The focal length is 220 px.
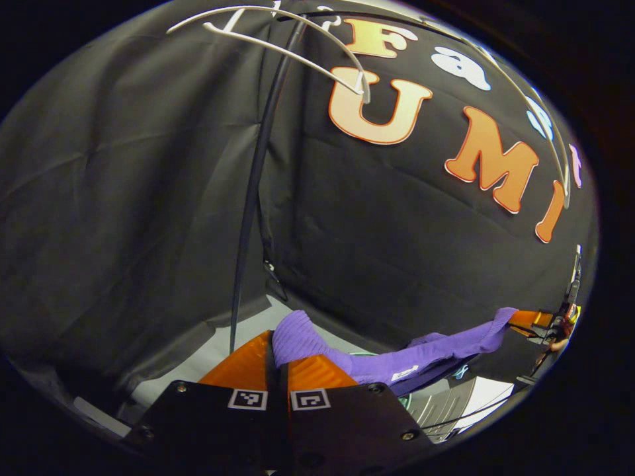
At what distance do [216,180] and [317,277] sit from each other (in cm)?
66.4

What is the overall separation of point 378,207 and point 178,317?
2.949 ft

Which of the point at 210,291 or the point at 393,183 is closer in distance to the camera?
the point at 393,183

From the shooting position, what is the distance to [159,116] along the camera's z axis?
311mm

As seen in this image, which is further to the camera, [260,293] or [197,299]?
[260,293]

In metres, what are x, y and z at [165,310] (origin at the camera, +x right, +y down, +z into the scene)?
(-0.538, 0.302, 0.575)

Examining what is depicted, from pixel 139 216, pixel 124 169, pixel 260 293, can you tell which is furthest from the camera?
pixel 260 293

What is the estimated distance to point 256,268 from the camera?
98.0cm

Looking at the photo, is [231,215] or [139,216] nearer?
[139,216]

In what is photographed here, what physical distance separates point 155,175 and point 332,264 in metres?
0.768

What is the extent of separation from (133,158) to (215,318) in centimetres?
86.5

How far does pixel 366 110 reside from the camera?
528 mm

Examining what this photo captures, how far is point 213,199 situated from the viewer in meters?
0.648

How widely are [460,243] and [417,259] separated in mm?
180

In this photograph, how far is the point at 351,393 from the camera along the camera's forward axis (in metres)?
0.067

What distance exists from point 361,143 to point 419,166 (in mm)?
205

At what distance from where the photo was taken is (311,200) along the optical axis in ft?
2.723

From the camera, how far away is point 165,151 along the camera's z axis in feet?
1.275

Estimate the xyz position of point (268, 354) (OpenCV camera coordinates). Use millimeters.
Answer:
(-27, 81, 108)

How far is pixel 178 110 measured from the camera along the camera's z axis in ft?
1.160

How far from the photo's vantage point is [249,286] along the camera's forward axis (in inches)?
38.38

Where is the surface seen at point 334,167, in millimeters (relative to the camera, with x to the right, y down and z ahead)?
(67, -283, 716)

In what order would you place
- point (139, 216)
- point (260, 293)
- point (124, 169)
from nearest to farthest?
1. point (124, 169)
2. point (139, 216)
3. point (260, 293)
